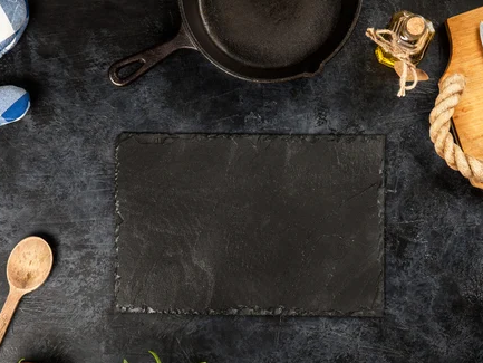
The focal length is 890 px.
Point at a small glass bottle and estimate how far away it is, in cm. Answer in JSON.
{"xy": [408, 37], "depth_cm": 95.3}
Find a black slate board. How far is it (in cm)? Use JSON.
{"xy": [250, 223], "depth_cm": 102.1}
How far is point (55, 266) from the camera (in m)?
1.013
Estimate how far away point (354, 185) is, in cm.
102.3
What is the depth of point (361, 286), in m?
1.023
